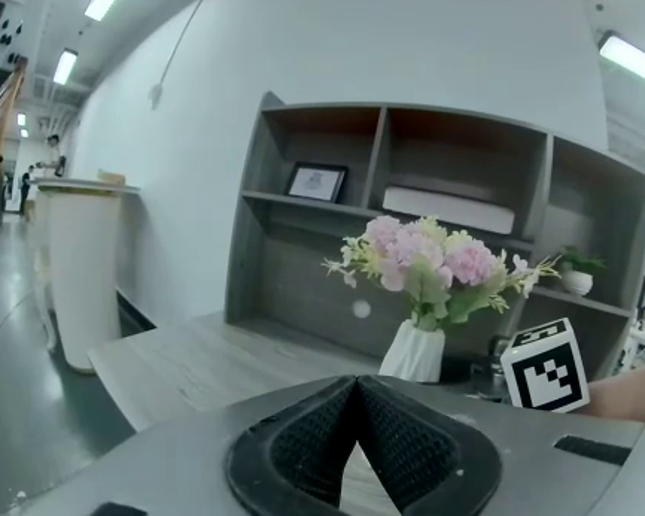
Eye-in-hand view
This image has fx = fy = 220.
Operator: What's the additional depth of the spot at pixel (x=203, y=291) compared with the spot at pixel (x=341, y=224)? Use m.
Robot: 0.282 m
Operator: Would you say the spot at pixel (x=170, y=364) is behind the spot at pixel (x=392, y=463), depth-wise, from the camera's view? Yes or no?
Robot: yes
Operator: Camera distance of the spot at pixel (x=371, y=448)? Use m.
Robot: 0.080 m
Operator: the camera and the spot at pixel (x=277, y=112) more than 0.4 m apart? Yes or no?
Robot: yes
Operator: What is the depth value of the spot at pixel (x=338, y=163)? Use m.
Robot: 0.551 m
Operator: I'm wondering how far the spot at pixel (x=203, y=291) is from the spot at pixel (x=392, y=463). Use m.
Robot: 0.913 m
